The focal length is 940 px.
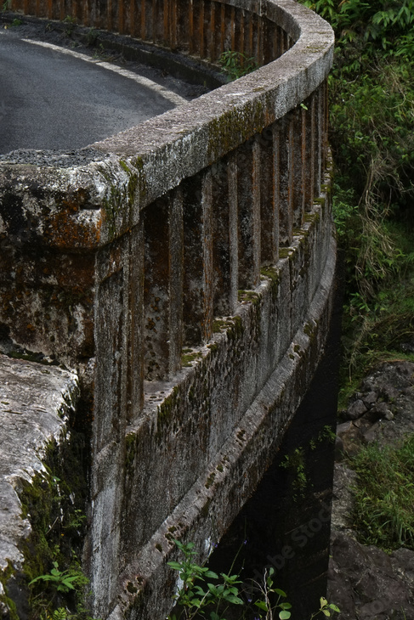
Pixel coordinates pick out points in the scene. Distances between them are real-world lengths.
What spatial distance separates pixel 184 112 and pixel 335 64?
7990 mm

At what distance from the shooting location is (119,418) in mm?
2717

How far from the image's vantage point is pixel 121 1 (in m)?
11.2

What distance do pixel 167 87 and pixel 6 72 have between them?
165cm

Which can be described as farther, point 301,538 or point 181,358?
point 301,538

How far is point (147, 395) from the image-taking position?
3154 millimetres

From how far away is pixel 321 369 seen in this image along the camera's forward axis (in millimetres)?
6031

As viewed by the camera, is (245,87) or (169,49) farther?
(169,49)

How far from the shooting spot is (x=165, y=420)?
3.15 meters

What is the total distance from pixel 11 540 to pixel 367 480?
6.65 m

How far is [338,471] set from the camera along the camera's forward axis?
838cm

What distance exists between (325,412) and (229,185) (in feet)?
9.04

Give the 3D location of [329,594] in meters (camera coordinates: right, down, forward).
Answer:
(0.92, 2.13, 7.13)

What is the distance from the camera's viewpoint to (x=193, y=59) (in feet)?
32.0

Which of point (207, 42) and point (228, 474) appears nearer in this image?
point (228, 474)

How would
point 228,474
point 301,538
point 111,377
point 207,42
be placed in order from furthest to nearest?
point 207,42 > point 301,538 > point 228,474 > point 111,377

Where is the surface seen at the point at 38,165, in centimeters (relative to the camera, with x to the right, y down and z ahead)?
(-42, -36, 236)

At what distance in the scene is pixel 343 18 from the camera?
11213 mm

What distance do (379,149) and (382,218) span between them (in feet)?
2.32

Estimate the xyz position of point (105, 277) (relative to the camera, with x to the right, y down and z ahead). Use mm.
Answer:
(-265, -86, 2469)

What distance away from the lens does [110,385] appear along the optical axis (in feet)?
8.61

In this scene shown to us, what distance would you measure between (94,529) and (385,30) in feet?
31.6

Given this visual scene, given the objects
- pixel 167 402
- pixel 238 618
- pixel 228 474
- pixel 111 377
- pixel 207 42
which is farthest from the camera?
pixel 207 42
